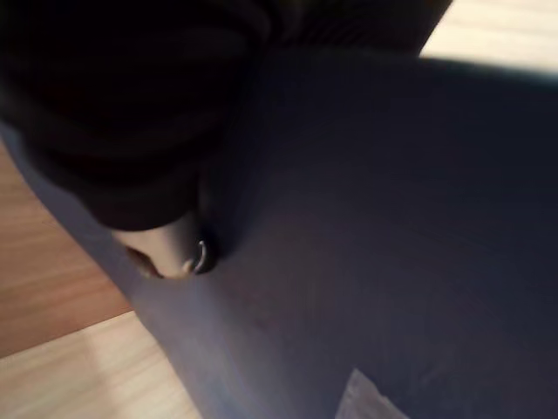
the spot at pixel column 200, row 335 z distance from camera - 21.6 cm
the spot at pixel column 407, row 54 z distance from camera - 5.5 cm
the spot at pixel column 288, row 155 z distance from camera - 7.9 cm
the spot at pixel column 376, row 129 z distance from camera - 6.3 cm
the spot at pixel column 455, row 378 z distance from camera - 9.6 cm
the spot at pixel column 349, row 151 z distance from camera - 6.8 cm
